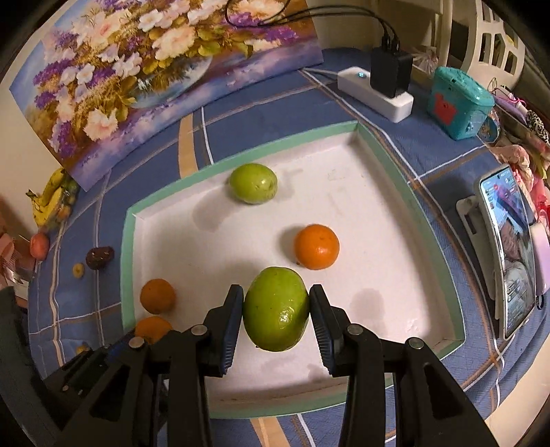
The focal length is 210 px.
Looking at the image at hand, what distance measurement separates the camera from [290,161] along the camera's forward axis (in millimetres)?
218

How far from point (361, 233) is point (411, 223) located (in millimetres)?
49

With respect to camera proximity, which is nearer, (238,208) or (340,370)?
(340,370)

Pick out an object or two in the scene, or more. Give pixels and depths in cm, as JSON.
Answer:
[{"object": "green fruit", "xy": [253, 183], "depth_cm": 18.0}]

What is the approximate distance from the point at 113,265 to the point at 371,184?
0.337 m

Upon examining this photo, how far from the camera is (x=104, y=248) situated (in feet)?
0.748

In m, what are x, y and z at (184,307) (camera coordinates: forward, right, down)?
(0.185, -0.088, 0.070)

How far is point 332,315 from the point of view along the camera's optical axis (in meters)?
0.085

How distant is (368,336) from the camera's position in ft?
0.228

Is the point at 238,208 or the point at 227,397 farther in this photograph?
the point at 238,208

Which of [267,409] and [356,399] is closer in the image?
[356,399]

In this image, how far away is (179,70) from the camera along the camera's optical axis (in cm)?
24.8

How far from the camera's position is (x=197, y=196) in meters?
0.229

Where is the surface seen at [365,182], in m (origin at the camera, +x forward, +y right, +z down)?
(0.190, 0.091, -0.053)

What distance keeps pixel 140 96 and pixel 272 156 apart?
290mm

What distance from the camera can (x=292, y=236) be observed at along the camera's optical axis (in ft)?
0.614

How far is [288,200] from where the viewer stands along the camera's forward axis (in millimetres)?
202

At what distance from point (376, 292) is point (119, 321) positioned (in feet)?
0.955
